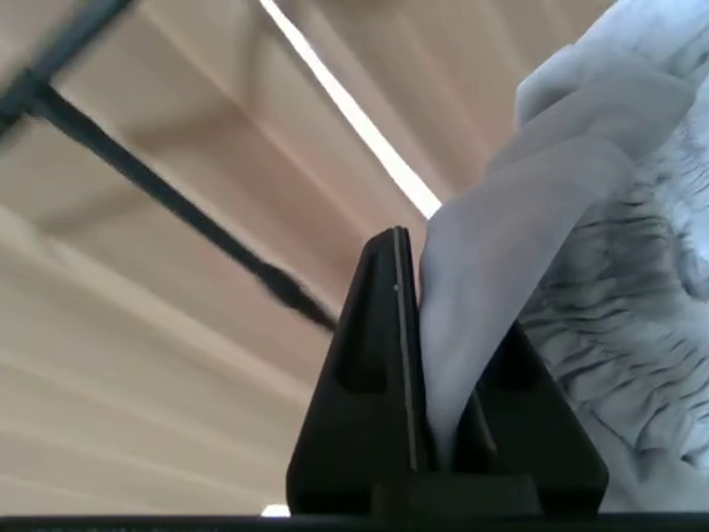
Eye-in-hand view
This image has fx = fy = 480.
[INFO] depth reading for pixel 87,411: 90 cm
[INFO] camera range gap pixel 53,359 over pixel 256,53: 23 cm
[INFO] pixel 0,232 observed depth: 64 cm
[INFO] depth at pixel 19,382: 81 cm
[INFO] pixel 238,93 range from camera: 61 cm
